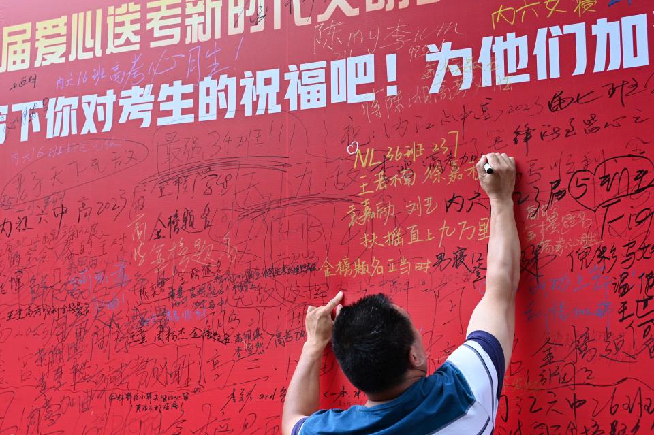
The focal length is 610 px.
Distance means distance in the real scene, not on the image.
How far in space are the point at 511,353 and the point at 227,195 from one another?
3.58 feet

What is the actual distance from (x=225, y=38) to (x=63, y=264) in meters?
1.05

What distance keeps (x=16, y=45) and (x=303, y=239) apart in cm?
150

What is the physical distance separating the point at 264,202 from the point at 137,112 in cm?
63

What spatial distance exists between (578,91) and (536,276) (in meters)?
0.59

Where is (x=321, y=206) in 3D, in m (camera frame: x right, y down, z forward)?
(-0.02, -0.04, 2.10)

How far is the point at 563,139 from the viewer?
189cm

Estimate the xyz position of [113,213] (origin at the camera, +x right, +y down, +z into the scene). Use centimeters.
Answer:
(-80, -2, 230)

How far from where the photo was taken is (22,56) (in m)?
2.51

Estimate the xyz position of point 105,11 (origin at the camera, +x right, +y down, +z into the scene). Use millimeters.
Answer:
(-874, -813, 2422)

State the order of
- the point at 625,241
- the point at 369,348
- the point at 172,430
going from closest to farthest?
the point at 369,348 → the point at 625,241 → the point at 172,430

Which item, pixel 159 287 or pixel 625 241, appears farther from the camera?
pixel 159 287

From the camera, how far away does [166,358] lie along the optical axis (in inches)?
85.7

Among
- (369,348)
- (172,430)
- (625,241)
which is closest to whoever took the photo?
(369,348)

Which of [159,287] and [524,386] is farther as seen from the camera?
[159,287]

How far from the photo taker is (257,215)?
2158mm

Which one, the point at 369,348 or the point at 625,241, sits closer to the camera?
the point at 369,348

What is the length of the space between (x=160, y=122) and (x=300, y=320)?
915mm

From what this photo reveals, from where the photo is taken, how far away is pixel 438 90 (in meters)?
2.03

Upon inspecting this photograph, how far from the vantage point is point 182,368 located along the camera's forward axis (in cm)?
215

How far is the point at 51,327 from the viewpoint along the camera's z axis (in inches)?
91.0

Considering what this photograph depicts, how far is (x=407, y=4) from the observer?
210 cm

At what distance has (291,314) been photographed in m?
2.08
